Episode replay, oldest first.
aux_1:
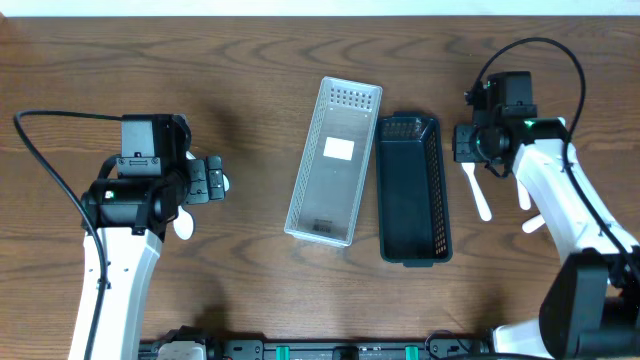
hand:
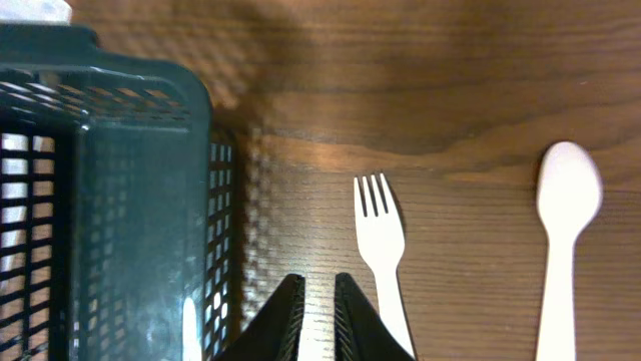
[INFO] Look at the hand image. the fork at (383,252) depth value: 19.1 cm
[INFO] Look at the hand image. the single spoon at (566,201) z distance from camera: 18.3 cm
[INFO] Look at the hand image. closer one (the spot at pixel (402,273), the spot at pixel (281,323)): the spot at pixel (281,323)
